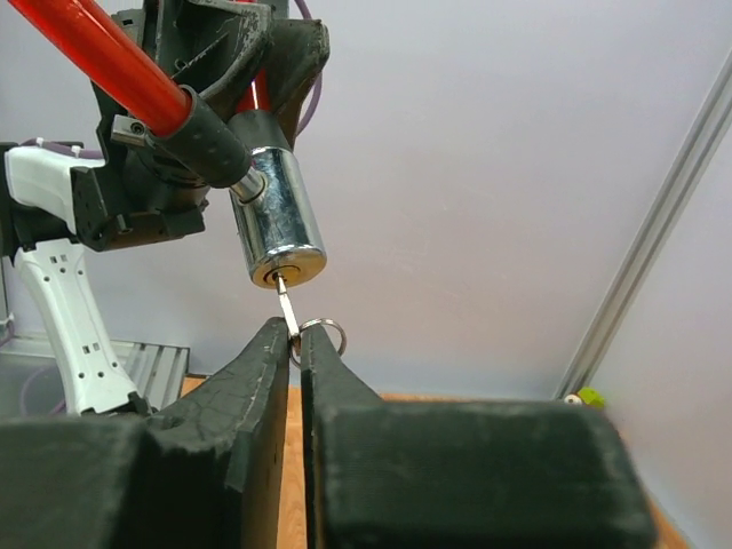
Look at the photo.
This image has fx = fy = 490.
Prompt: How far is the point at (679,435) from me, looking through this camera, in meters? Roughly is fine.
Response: 0.77m.

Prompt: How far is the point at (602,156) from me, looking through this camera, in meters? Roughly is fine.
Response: 0.78m.

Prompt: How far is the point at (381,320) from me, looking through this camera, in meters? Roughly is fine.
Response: 0.85m.

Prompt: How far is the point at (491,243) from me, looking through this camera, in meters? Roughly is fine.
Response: 0.82m.

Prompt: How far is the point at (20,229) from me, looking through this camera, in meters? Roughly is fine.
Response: 0.46m.

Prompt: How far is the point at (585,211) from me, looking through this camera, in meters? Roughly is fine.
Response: 0.82m.

